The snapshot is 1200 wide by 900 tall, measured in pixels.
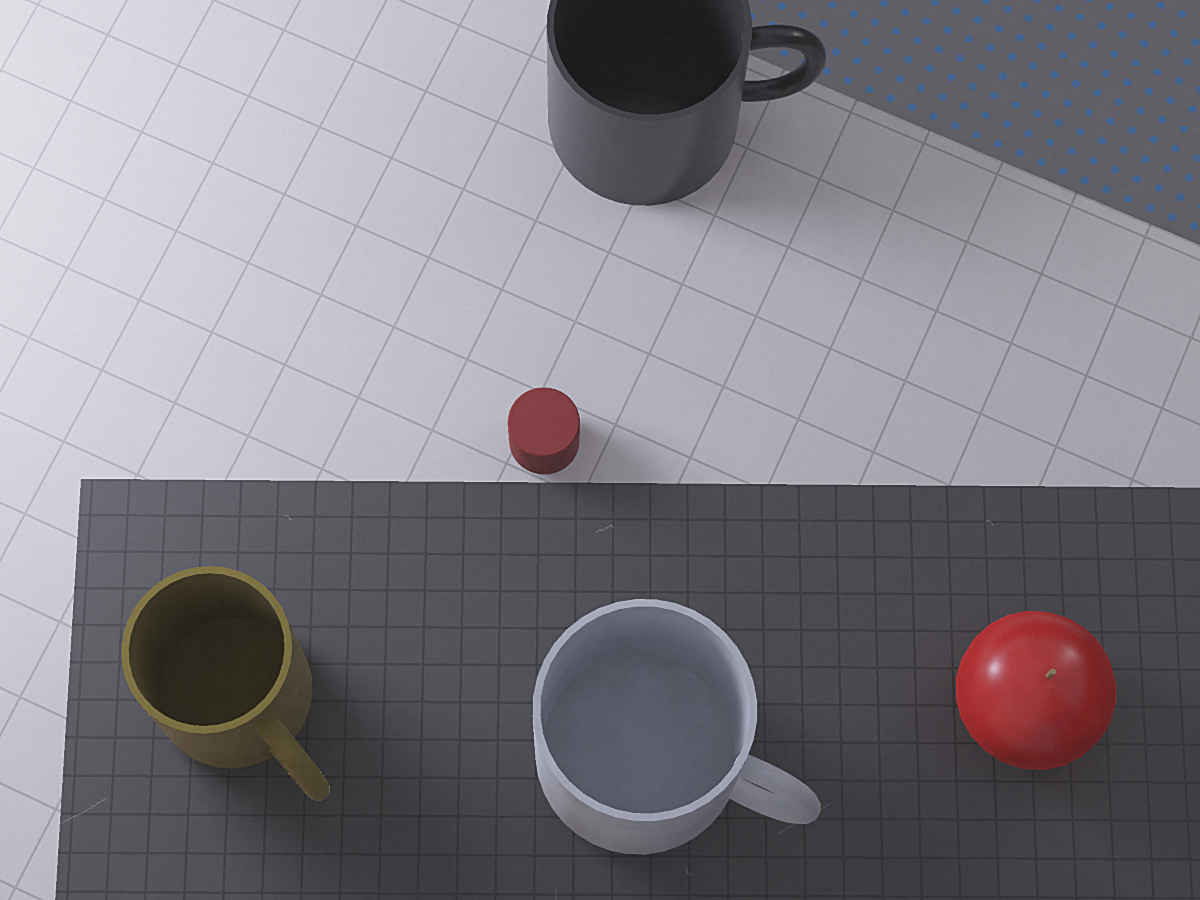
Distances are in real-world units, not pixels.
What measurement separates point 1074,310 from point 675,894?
32.7cm

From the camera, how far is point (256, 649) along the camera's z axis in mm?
1154

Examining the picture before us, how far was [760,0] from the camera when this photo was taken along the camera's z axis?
2286mm

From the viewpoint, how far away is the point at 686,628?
1079mm

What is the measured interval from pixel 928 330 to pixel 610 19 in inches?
8.16

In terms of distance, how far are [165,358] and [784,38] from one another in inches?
12.45

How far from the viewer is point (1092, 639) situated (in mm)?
1115

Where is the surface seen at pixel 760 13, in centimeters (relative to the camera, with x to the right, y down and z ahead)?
(14.0, -38.2, 228.3)

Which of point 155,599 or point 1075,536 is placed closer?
point 155,599

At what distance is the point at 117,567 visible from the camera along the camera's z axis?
1167mm

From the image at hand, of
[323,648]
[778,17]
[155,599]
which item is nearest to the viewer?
[155,599]

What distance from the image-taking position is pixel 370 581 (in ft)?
3.829

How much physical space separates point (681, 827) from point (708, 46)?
14.78 inches

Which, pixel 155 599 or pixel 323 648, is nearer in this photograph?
pixel 155 599

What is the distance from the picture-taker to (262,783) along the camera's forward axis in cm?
114.2

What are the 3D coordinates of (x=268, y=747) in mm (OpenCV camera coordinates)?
(-142, 128, 1122)

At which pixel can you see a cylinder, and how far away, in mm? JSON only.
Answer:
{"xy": [544, 430], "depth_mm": 1155}

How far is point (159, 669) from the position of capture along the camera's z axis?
3.745 ft
